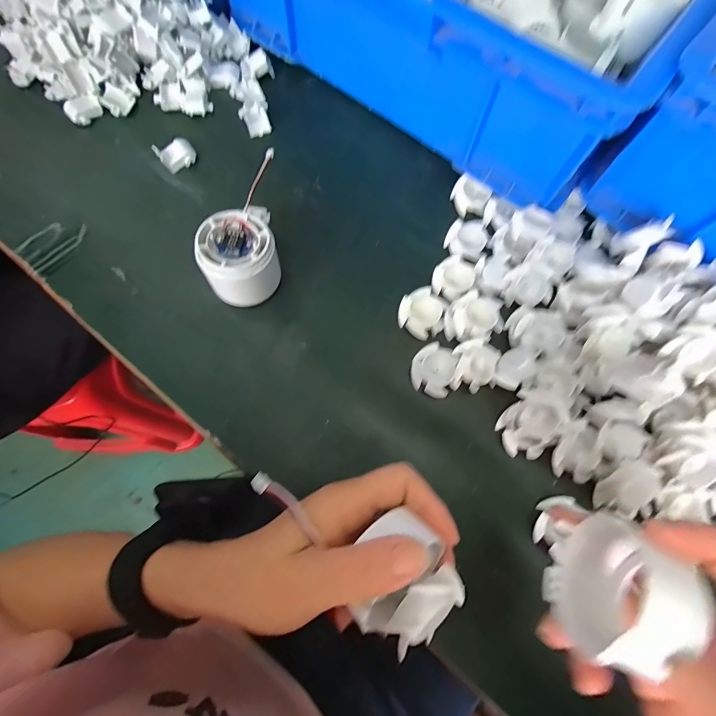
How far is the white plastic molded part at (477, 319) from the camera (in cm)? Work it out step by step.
Opposite edges: (444, 319), (503, 319)
Actual size ≈ 4.9 cm
Size in pixels = 503 − 444 = 59 px
Focal length ≈ 370 px
Depth = focal length × actual size ÷ size in pixels = 370 × 4.9 ÷ 59 = 30.7 cm
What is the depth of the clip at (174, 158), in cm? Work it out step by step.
Opposite edges: (153, 145), (173, 174)
Actual size ≈ 3.5 cm
Size in pixels = √((173 − 153)² + (174 − 145)²) = 35 px
Depth = focal length × actual size ÷ size in pixels = 370 × 3.5 ÷ 35 = 37.0 cm
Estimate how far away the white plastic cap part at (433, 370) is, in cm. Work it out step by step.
Opposite edges: (441, 346), (424, 393)
Actual size ≈ 4.1 cm
Size in pixels = √((441 − 424)² + (393 − 346)²) = 50 px
Depth = focal length × actual size ÷ size in pixels = 370 × 4.1 ÷ 50 = 30.3 cm
